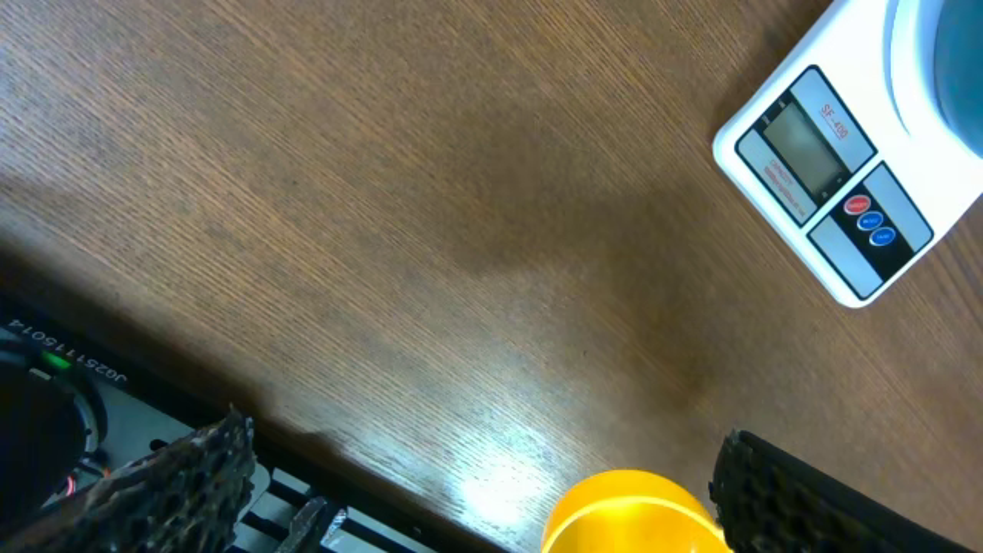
Depth to the white scale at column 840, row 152, please. (in cm)
26.5
Shift the hand to face the white scale: how much over and up or down? (in cm) Positive means right and down.
[+18.8, -1.5]
